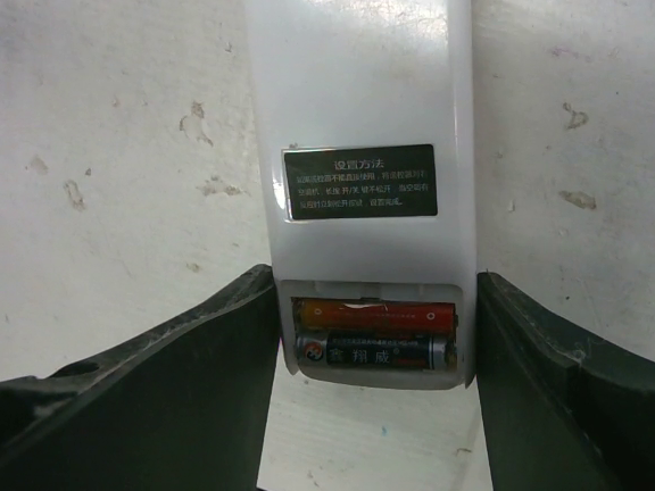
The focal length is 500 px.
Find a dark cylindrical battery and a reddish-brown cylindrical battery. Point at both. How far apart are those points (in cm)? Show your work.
Dark cylindrical battery: at (417, 351), depth ≈ 12.5 cm
Reddish-brown cylindrical battery: at (323, 314), depth ≈ 12.9 cm
Gap across the image ≈ 2.6 cm
Depth gap = 12.9 - 12.5 = 0.4 cm
Distance = √(gap across the image² + depth gap²) = √(2.6² + 0.4²) = 2.6 cm
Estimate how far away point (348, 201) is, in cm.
12.2
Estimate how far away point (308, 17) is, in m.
0.114
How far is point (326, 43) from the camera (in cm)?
11.4
